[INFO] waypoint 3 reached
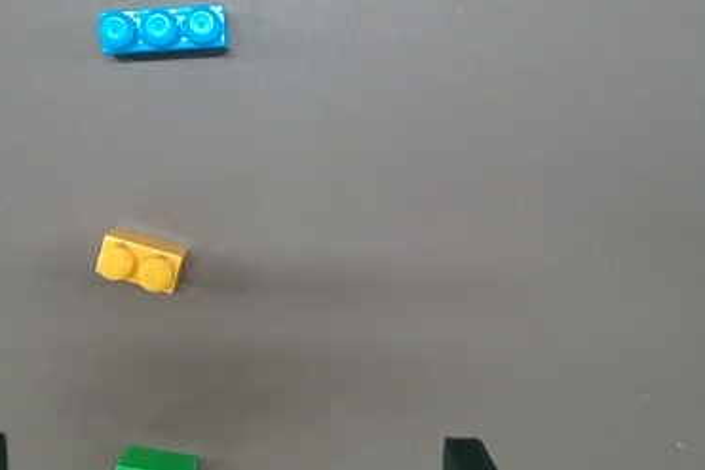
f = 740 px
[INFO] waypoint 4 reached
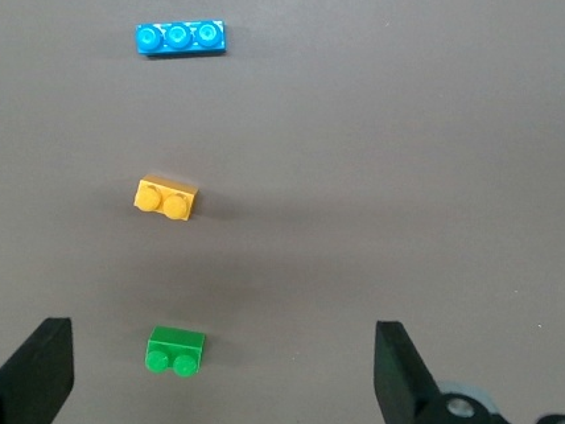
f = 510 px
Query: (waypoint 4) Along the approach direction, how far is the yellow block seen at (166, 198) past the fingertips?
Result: 39 centimeters
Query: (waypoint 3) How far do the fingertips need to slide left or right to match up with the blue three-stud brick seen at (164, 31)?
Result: left by 7 centimeters
